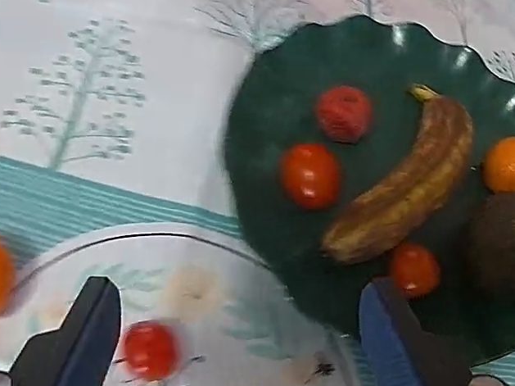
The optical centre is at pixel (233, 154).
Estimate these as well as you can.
Q1. Output the position of the banana relative to the camera: x, y, z in centimeters, axes x right, y down, z forward.
A1. (9.6, 1.4, 25.3)

